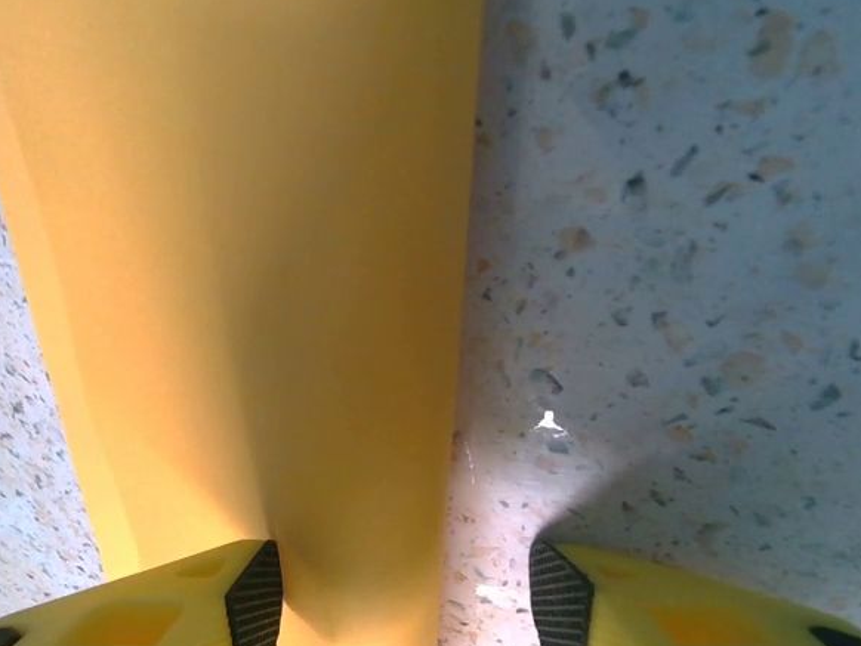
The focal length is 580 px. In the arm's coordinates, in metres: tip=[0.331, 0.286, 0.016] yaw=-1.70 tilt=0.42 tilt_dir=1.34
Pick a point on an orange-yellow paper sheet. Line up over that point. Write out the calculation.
Orange-yellow paper sheet: at (231, 170)
Going straight down, the gripper lands at: (422, 544)
Error right in the picture ≈ -0.028 m
Error up in the picture ≈ 0.060 m
Picture right, in the arm's axes = (cos(yaw), sin(yaw)) = (cos(-1.70), sin(-1.70)) = (-0.129, -0.992)
Picture up, in the arm's axes = (-sin(yaw), cos(yaw)) = (0.992, -0.129)
Move = error right × picture right + error up × picture up = -0.028 × (-0.129, -0.992) + 0.060 × (0.992, -0.129) = (0.063, 0.020) m
Goal = tip + move = (0.331, 0.286) + (0.063, 0.020) = (0.394, 0.306) m
Distance to move = √(0.063² + 0.020²) = 0.066 m
Lined up already (within 0.02 m)? 0.066 ≥ 0.02, so no
